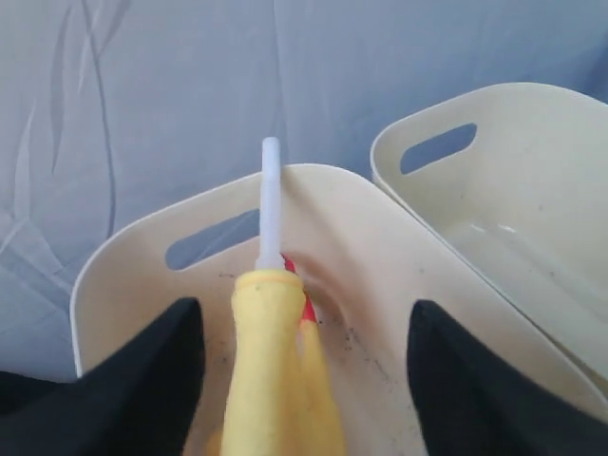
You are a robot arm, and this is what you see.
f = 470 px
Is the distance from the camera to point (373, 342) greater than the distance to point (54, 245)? no
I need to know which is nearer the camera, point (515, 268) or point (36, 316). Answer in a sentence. Of the two, point (515, 268) and point (36, 316), the one nearest the camera is point (515, 268).
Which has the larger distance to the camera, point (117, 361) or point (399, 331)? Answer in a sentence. Between point (117, 361) and point (399, 331), the more distant from the lens is point (399, 331).
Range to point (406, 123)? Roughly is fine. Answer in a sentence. Point (406, 123) lies at roughly 34 centimetres from the camera.
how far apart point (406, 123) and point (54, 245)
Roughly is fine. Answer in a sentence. Between point (406, 123) and point (54, 245), the distance is 33 centimetres.
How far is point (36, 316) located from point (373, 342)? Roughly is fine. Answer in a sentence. Between point (36, 316) and point (373, 342), the distance is 35 centimetres.
